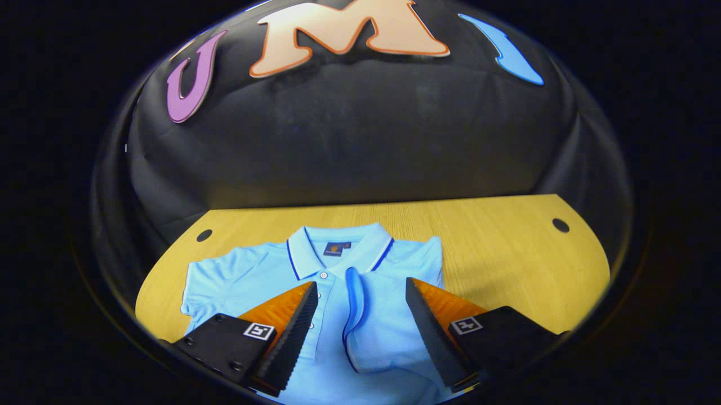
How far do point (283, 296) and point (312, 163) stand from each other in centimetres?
27.2

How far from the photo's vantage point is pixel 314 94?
0.767 ft

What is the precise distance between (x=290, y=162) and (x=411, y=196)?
0.826 ft

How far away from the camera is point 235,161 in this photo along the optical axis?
0.314 m

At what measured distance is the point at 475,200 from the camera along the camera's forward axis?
1.133ft

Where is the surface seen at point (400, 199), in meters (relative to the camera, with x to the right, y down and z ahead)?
(0.082, -0.018, 0.363)

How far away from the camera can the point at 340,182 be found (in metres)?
0.346

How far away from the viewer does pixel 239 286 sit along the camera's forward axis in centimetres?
20.2

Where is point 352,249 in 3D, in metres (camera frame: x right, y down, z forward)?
(-0.013, 0.073, 0.263)

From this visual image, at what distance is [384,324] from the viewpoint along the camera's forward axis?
0.153 meters

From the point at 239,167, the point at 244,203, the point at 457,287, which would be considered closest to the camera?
the point at 457,287

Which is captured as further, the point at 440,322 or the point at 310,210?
the point at 310,210

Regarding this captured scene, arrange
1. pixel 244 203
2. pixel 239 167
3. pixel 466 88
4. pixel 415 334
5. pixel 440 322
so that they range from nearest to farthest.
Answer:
pixel 440 322 < pixel 415 334 < pixel 466 88 < pixel 239 167 < pixel 244 203

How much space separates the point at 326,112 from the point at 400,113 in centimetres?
12.2

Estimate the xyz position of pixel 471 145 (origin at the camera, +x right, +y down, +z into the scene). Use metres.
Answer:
(0.207, -0.130, 0.272)

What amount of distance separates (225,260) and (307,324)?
0.864 ft

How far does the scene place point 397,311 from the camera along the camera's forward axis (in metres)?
0.166

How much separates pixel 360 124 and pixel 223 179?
1.172ft

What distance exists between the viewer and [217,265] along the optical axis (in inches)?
9.37

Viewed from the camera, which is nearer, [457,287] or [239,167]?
[457,287]

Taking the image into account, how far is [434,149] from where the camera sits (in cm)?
28.8

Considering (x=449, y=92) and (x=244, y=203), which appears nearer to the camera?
(x=449, y=92)

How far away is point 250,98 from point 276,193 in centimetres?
24.2
